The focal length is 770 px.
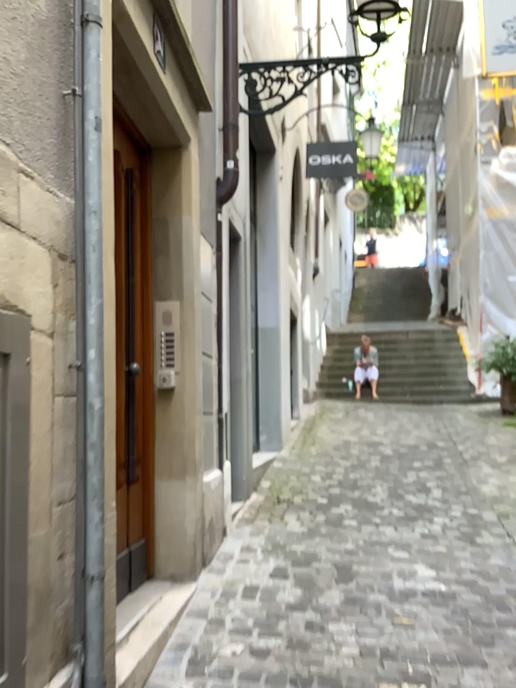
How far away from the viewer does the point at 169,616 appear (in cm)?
316

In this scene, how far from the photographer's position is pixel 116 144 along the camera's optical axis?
9.99 ft

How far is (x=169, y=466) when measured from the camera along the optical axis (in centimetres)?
362

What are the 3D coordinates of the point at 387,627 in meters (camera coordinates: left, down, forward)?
(-0.54, 1.17, 3.15)

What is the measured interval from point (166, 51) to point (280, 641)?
2.46 metres

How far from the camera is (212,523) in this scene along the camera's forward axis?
4313 millimetres

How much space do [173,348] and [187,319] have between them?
21 centimetres

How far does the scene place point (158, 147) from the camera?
3.64m

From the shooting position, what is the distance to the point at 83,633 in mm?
2007

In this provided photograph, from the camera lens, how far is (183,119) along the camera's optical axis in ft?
11.7

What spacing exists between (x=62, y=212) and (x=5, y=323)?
47 cm

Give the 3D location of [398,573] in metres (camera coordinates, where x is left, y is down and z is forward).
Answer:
(-0.71, 1.16, 3.86)

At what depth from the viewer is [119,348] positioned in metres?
3.26

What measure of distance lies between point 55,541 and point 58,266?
0.68 m

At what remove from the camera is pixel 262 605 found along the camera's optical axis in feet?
11.1

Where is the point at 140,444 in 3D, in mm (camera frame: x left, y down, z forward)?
(526, 453, 3462)
